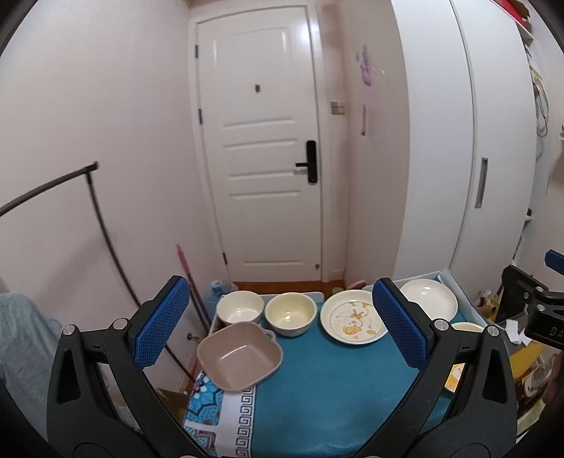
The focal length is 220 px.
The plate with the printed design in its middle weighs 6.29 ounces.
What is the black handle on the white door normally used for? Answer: It is used for opening and closing the door.
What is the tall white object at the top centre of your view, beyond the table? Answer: It is a closed door.
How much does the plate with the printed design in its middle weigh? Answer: 6.29 ounces
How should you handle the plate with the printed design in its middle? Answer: Grip it gently by the rim and keep it level.
How far is the point located at (240, 356) from where the picture was taken? Answer: roughly 43.3 centimeters
